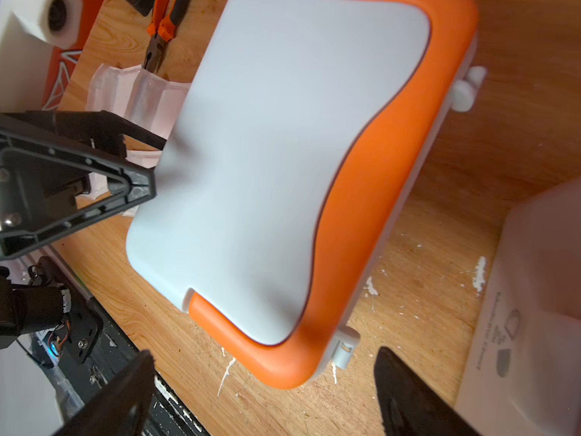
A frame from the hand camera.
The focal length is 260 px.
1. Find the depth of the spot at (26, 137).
114 mm
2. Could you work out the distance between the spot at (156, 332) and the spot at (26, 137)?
296 mm
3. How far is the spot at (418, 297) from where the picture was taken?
254 mm
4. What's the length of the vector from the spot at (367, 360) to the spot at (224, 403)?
172 mm
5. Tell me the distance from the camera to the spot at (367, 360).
260 mm
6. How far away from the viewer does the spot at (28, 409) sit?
395 mm
